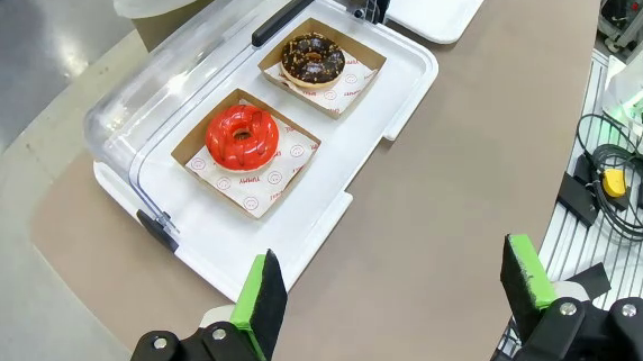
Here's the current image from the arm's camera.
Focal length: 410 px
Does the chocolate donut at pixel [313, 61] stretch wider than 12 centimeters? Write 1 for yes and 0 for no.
0
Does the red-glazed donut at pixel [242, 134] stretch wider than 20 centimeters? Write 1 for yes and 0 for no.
0
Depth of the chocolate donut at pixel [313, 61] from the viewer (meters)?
0.574 meters, roughly.
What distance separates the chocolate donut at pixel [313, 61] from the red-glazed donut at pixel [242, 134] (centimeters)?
The distance is about 15.3 centimeters.
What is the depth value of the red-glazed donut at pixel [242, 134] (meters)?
0.498 meters, roughly.
